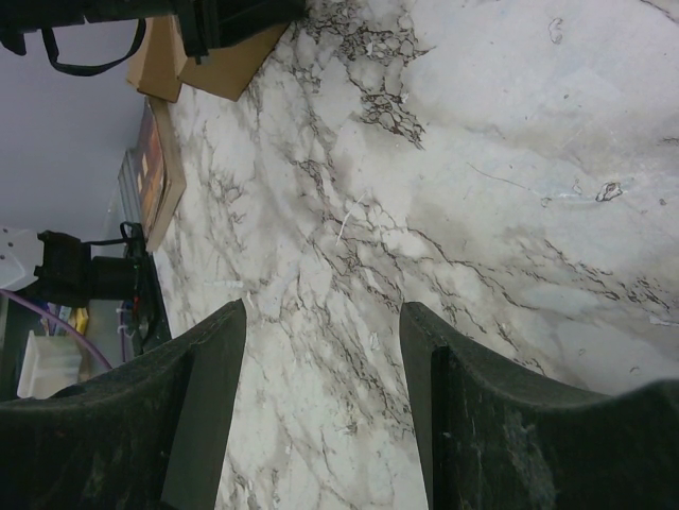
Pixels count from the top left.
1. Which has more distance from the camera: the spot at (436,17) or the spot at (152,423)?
spot at (436,17)
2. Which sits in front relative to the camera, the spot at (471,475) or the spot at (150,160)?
spot at (471,475)
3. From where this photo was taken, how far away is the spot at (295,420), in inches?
12.0
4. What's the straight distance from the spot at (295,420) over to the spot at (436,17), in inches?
11.0
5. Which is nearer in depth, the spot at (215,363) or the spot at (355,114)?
spot at (215,363)
